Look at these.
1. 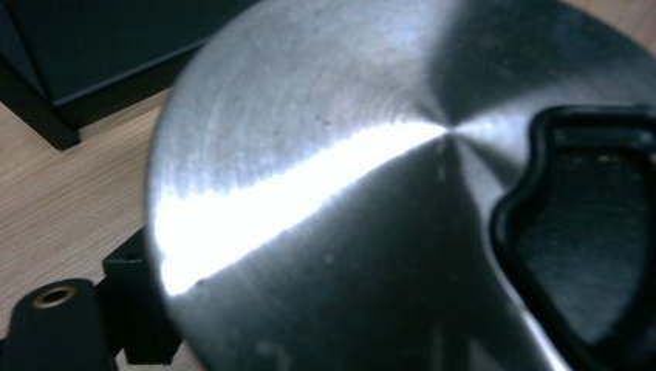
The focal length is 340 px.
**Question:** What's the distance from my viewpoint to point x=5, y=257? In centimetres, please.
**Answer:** 14.7 cm

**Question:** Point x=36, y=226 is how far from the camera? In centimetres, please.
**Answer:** 15.4 cm

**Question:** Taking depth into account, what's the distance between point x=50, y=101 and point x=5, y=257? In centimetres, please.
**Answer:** 7.4 cm

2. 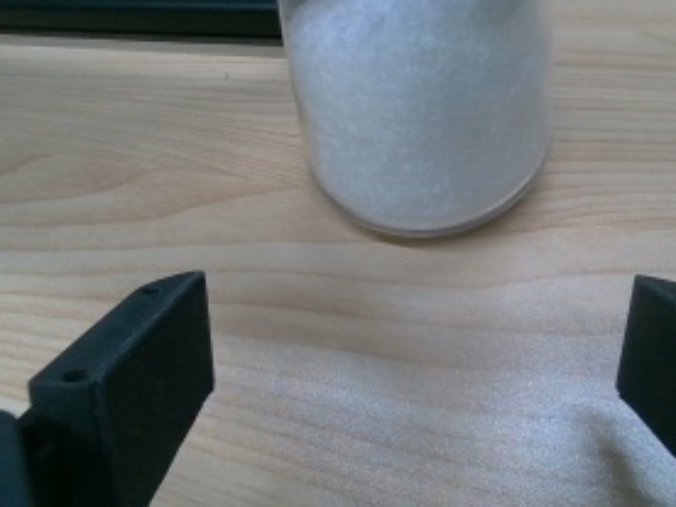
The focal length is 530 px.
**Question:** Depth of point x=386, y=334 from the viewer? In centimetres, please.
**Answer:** 14.8 cm

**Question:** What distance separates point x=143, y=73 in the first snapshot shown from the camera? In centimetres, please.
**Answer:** 18.3 cm

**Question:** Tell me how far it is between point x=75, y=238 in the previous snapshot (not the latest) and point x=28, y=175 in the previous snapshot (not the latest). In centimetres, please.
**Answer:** 4.5 cm

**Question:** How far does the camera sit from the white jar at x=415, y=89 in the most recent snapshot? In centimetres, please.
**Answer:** 12.7 cm

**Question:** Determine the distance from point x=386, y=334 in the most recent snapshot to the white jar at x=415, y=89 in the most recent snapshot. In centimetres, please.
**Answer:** 6.5 cm

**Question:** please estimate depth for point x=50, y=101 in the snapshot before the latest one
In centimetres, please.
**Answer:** 16.1 cm

